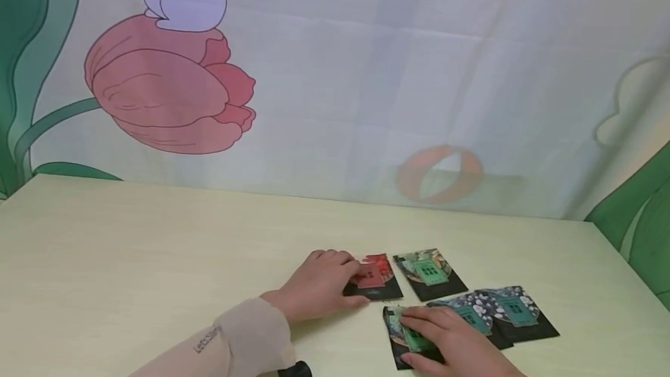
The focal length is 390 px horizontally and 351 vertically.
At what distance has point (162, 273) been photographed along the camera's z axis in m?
0.51

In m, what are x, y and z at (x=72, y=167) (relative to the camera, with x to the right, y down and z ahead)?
(-0.448, -0.040, 0.675)

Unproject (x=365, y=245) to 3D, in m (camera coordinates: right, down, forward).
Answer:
(0.048, 0.099, 0.615)

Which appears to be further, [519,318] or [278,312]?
[519,318]

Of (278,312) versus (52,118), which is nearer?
(278,312)

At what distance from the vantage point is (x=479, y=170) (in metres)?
0.65

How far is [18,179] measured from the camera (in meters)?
0.64

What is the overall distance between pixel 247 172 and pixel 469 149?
14.46 inches

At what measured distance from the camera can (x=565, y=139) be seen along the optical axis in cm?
61.8

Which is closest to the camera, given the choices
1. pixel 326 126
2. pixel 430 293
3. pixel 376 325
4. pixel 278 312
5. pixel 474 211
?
pixel 278 312

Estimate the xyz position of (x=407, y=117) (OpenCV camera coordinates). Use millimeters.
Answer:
(109, -119, 587)

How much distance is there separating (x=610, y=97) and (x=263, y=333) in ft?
1.96

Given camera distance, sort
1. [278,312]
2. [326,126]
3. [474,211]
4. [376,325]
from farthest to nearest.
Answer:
[474,211]
[326,126]
[376,325]
[278,312]

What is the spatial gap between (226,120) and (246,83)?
7.4 centimetres

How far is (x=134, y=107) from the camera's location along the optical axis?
0.59 meters

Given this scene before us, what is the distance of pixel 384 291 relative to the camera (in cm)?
53.6

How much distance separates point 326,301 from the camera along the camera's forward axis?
0.46m

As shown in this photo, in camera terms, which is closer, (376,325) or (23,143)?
(376,325)

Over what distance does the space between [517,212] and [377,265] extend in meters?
0.33

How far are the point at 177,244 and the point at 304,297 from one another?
0.738ft

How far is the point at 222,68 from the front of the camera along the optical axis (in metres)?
0.54

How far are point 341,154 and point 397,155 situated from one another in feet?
0.30

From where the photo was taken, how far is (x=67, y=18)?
0.49 metres
